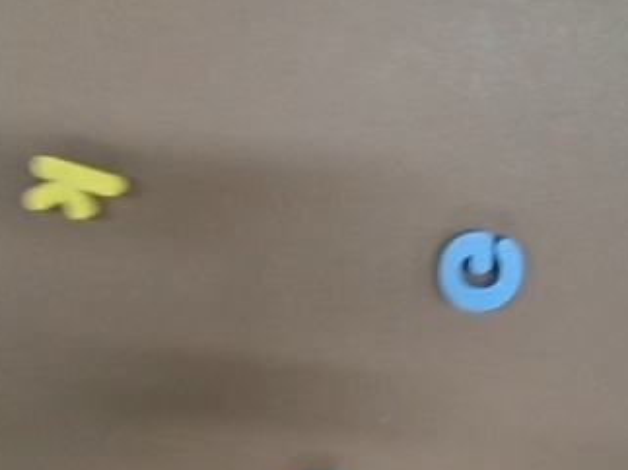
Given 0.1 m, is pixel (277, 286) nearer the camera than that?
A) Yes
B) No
B) No
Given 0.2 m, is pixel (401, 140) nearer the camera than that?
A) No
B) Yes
A) No
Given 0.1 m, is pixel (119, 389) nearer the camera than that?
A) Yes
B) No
B) No
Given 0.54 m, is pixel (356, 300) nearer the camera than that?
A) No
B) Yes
B) Yes
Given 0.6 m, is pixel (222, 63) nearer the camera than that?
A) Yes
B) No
A) Yes
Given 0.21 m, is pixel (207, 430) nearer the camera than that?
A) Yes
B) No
B) No
